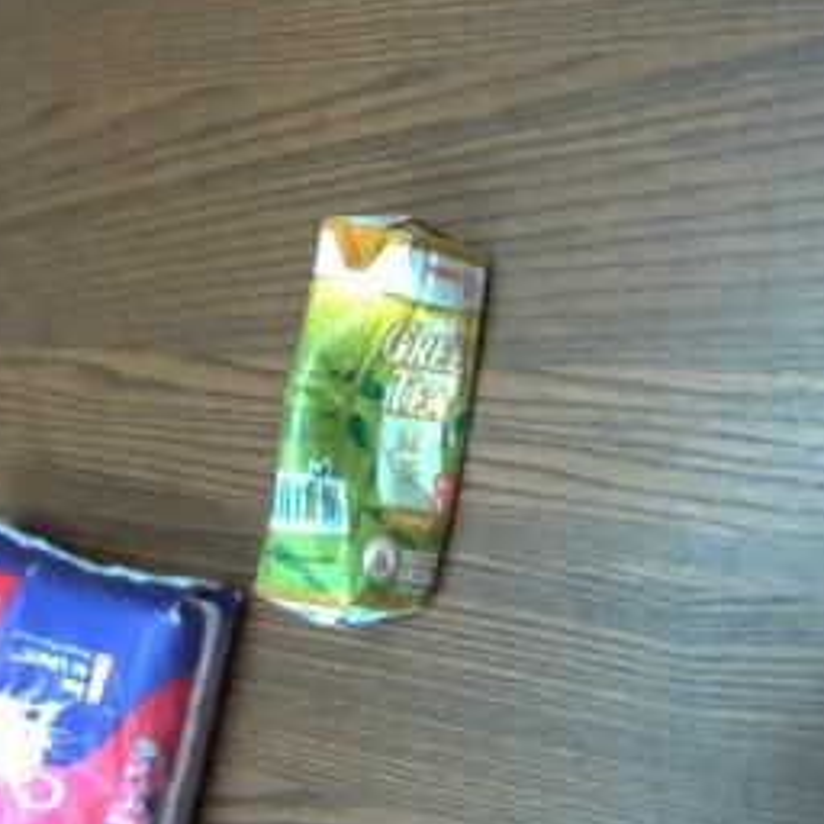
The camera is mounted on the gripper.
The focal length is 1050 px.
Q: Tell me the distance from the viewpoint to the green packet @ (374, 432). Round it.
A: 36 cm
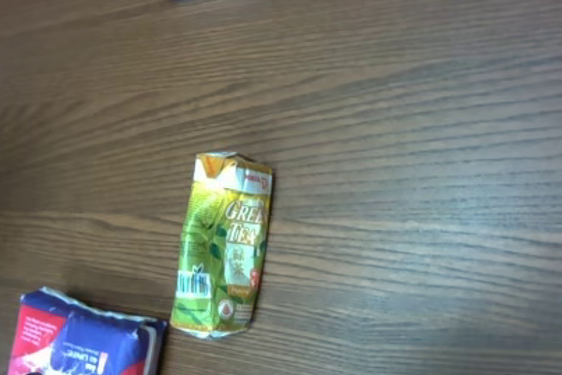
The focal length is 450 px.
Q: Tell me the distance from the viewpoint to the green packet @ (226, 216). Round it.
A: 34 cm
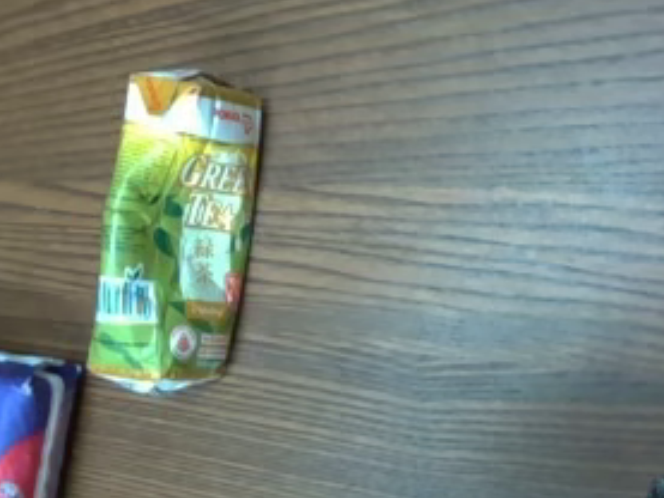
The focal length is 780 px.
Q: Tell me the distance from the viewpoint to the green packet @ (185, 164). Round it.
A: 33 cm
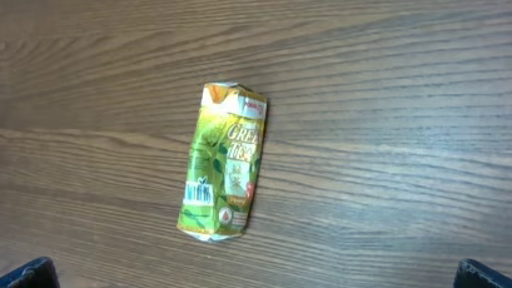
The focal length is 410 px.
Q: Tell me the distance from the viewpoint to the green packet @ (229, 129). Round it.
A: 36 cm
